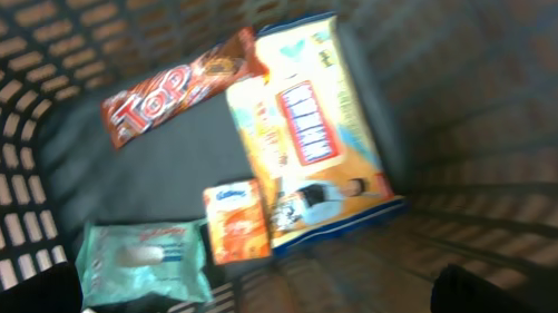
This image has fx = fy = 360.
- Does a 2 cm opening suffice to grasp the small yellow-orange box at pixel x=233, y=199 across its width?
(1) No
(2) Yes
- (1)
